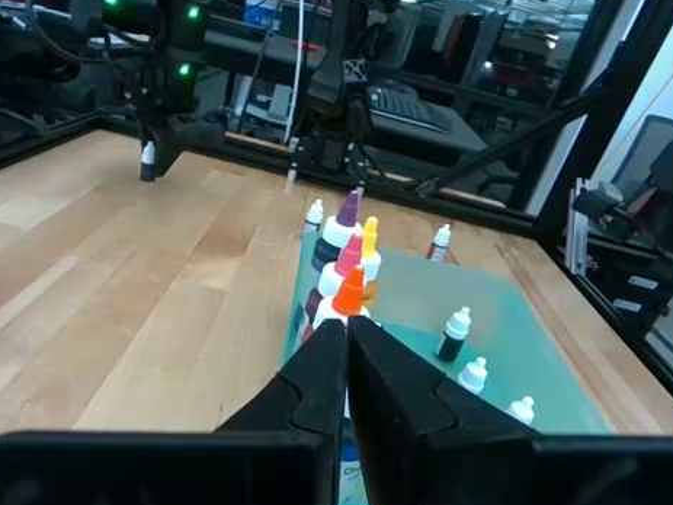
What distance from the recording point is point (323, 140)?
73.2cm

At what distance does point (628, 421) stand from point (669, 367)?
0.141 metres

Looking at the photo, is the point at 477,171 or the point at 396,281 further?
the point at 477,171

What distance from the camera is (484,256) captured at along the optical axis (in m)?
0.668

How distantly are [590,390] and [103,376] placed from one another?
1.335 feet

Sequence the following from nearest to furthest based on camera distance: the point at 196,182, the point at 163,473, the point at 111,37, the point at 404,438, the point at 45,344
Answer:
the point at 163,473 < the point at 404,438 < the point at 45,344 < the point at 111,37 < the point at 196,182

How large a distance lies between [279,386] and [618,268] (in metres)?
0.880

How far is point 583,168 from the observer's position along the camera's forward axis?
29.02 inches

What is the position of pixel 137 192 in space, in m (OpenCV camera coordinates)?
(-0.241, -0.072, 0.552)

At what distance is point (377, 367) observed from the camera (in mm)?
79

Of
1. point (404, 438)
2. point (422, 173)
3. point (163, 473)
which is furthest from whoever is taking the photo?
point (422, 173)

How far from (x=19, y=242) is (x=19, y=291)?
7.9 cm

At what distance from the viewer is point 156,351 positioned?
1.052 ft

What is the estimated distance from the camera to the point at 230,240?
50.6 cm

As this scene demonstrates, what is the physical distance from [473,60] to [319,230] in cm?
281.1

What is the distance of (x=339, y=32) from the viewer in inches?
25.35

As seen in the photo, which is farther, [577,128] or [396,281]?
[577,128]

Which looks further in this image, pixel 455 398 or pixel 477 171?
pixel 477 171

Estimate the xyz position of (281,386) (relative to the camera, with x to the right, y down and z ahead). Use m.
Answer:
(-0.008, 0.020, 0.070)

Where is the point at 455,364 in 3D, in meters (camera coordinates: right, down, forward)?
(0.102, 0.097, 0.412)

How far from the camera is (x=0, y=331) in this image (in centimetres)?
29.5

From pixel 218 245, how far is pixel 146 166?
0.582 ft

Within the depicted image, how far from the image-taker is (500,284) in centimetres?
41.4
